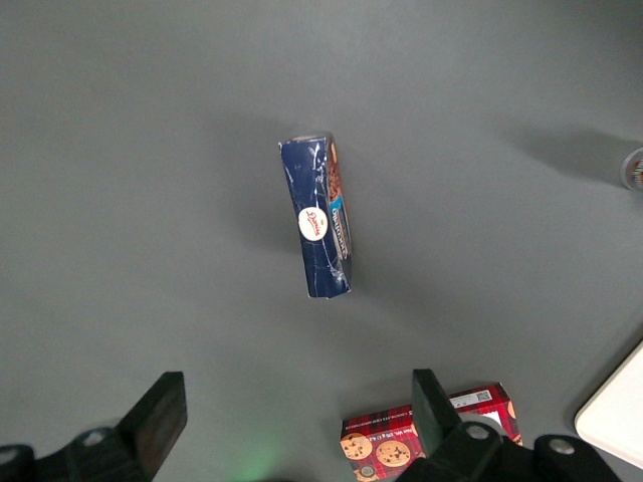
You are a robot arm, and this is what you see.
Estimate depth: point <554, 112>. Roughly is fine.
=> 0.38 meters.
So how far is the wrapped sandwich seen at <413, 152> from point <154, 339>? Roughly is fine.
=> Not in this picture.
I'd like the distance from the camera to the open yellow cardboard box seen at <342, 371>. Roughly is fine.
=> No open yellow cardboard box visible.
At which pixel can you see a cookie box, and how far away, in m?
=> <319, 215>, 0.33 meters
Work out how far point <306, 80> is from point <242, 204>. Roughly is fine.
=> 0.15 meters.
